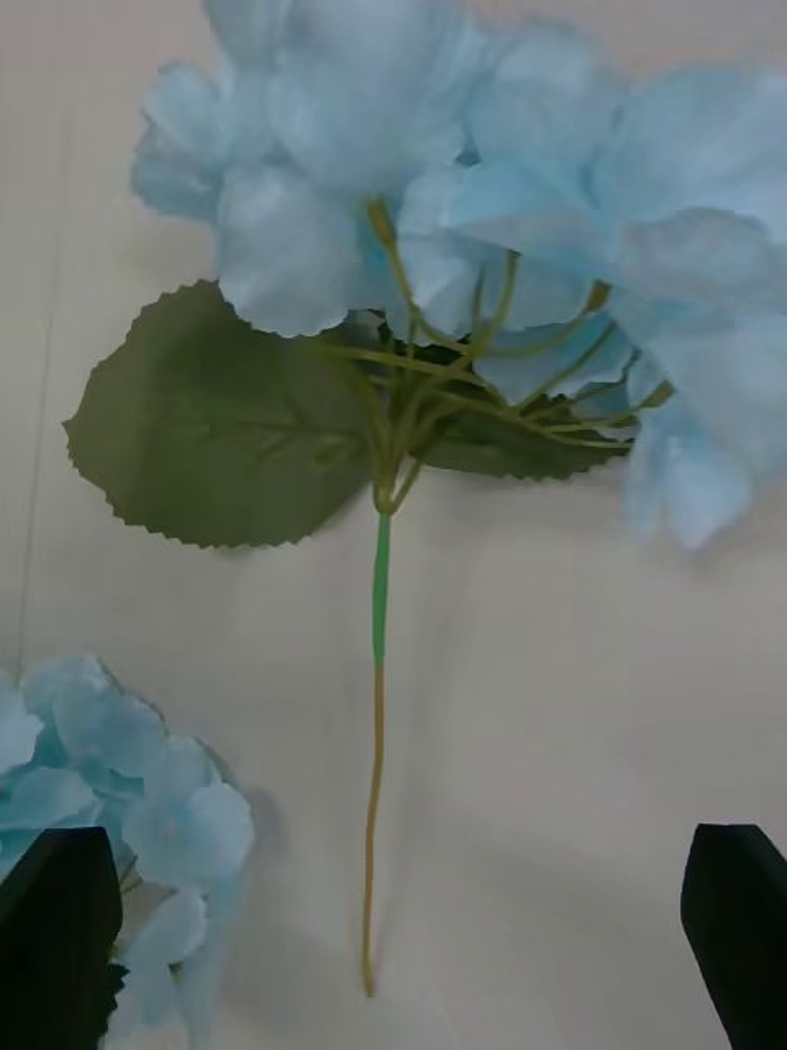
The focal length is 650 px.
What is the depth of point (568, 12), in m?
0.17
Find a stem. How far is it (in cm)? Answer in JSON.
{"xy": [377, 712], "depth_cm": 21.5}
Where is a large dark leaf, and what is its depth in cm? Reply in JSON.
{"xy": [195, 420], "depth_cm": 20.8}
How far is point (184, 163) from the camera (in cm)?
14.4
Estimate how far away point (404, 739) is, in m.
0.22
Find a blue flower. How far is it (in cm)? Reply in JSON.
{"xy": [184, 822], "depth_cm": 21.9}
